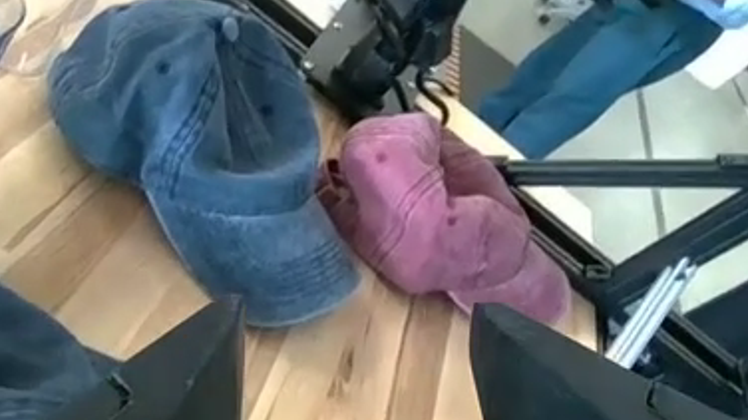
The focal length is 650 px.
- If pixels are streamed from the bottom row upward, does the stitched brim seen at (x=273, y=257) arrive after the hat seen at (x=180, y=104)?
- No.
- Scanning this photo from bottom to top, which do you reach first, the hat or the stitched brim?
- The stitched brim.
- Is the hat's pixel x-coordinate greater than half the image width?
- No.
